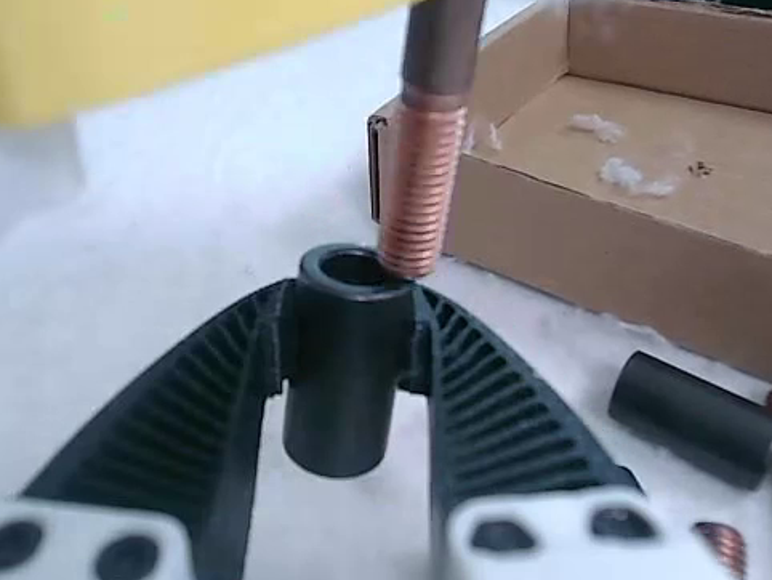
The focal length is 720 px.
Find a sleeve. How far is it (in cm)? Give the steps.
Pixel: (346, 396)
Edge pixels: (327, 476), (360, 247)
Apparent size = √((360 - 327)² + (476 - 247)²) = 231 px
Actual size ≈ 4.3 cm
Depth = focal length · actual size / apparent size = 720 · 4.3 / 231 = 13.4 cm
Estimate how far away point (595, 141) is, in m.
0.293
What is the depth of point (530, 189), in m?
0.206
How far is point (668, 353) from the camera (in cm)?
20.1
